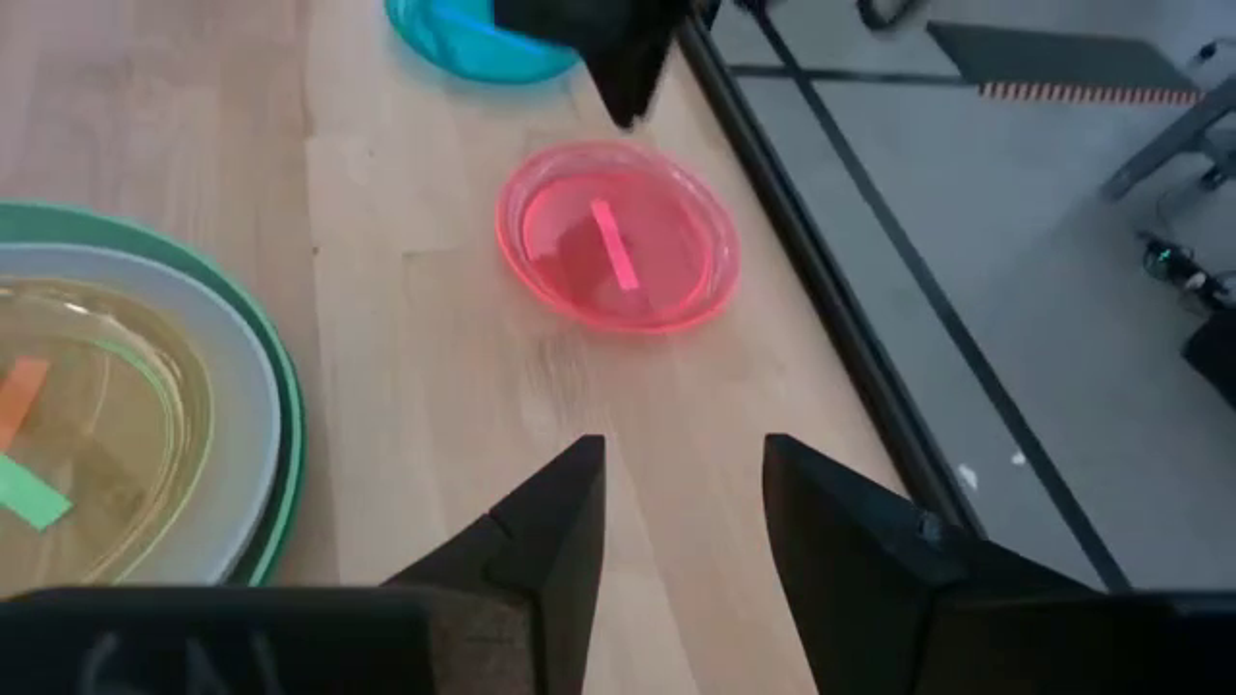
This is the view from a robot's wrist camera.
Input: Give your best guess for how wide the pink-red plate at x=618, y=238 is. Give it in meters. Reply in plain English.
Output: The breadth of the pink-red plate at x=618, y=238 is about 0.156 m.
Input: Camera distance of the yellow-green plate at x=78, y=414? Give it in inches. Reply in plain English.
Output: The yellow-green plate at x=78, y=414 has a depth from the camera of 9.7 in.
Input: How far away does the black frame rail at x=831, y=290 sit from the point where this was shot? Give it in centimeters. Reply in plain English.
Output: The distance between the lens and the black frame rail at x=831, y=290 is 40.6 cm.
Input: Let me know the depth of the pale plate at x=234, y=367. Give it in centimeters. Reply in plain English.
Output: The camera is separated from the pale plate at x=234, y=367 by 25.5 cm.
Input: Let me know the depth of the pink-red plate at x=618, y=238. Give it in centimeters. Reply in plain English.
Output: The estimated depth of the pink-red plate at x=618, y=238 from the camera is 40.5 cm.
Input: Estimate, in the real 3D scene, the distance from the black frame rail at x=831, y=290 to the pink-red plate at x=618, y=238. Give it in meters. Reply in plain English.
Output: Straight-line distance, the black frame rail at x=831, y=290 to the pink-red plate at x=618, y=238: 0.142 m.
